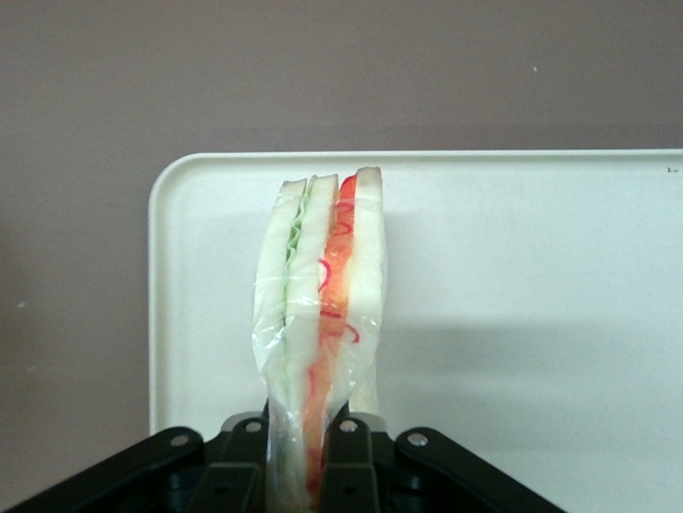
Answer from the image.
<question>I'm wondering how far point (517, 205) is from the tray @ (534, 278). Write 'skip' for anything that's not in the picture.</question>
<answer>Roughly 4.8 centimeters in a straight line.</answer>
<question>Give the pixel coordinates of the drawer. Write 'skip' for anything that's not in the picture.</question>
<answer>skip</answer>
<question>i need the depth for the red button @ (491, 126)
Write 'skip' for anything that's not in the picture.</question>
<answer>skip</answer>
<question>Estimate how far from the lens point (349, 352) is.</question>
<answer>It's 13.0 centimeters away.</answer>
